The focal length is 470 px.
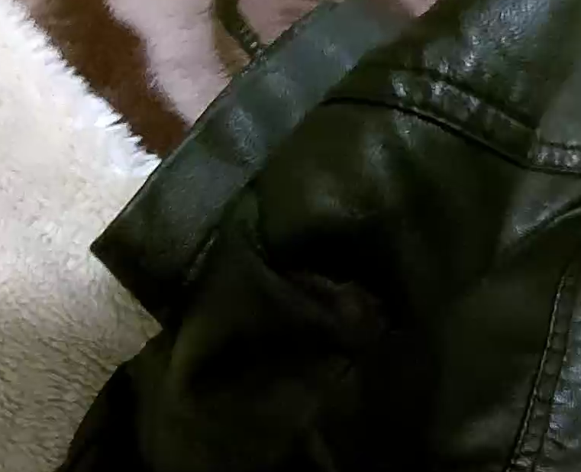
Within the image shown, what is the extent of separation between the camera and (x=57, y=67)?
32.9cm

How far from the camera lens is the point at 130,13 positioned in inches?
14.25

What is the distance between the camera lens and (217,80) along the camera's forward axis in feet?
1.15

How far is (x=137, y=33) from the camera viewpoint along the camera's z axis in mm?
354

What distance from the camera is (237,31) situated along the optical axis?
374 millimetres

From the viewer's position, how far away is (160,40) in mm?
356
